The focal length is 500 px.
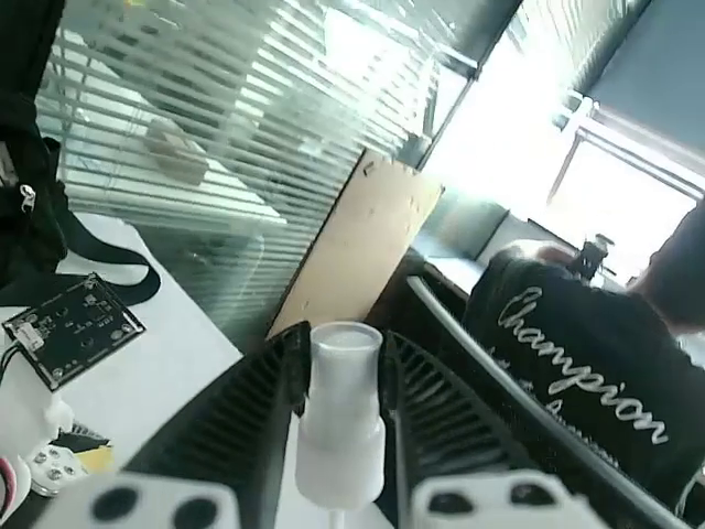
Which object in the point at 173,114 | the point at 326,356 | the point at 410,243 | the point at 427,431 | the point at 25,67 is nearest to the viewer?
the point at 427,431

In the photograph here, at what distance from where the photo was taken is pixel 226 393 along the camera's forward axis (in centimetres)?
10.1

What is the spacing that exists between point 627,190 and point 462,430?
7.548ft

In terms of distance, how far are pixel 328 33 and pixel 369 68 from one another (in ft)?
0.502

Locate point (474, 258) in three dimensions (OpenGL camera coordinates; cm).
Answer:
(51.5, 3.0, -228.1)

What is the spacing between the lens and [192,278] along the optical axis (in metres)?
1.059

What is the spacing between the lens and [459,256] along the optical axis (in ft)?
7.029

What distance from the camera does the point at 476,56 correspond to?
1.327 m

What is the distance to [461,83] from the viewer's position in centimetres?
136.2

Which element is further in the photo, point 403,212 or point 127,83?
point 403,212

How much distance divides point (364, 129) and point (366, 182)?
12.8 centimetres

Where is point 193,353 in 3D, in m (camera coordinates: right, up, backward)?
(-0.199, -0.104, -0.586)

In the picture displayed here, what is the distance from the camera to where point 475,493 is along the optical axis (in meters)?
0.075

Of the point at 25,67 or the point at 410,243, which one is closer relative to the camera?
the point at 25,67

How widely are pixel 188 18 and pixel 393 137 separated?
2.065 ft

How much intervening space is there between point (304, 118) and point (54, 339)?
888mm

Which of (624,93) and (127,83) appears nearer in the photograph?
(127,83)

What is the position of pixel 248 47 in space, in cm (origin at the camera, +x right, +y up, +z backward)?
(-19.3, 36.7, -84.3)

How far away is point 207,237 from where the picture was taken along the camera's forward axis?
102.4 centimetres

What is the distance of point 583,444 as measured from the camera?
0.519 metres

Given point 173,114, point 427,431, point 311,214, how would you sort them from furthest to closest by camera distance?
point 311,214
point 173,114
point 427,431

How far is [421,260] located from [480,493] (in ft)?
5.841

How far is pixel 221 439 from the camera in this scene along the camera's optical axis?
9.0cm
